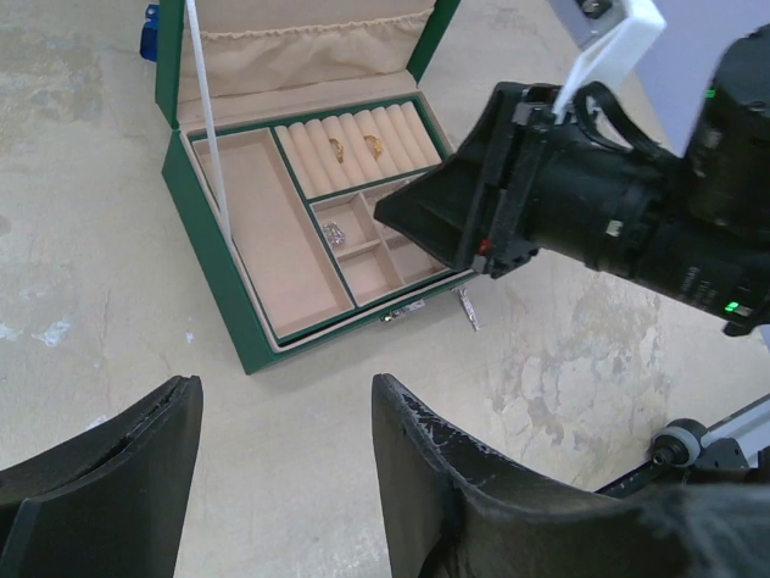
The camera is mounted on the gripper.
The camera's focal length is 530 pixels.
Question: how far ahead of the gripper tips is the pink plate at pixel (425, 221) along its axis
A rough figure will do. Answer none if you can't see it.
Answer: none

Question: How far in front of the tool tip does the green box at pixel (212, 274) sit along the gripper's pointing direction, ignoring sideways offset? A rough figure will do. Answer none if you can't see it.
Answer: 7 inches

